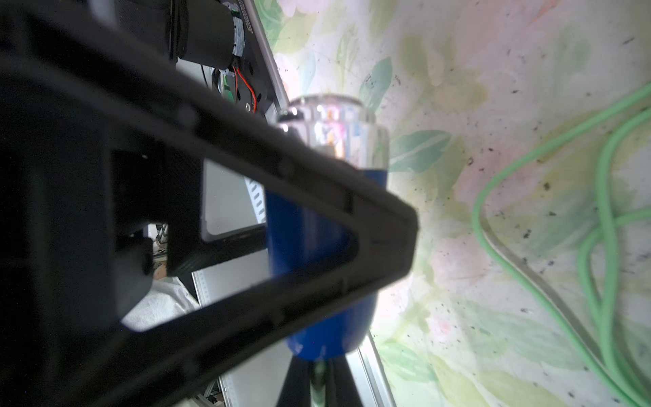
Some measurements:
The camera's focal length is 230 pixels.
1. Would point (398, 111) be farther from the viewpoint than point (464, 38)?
Yes
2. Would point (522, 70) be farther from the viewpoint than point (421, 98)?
No
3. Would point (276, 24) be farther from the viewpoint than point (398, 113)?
Yes
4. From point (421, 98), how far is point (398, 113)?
2 centimeters
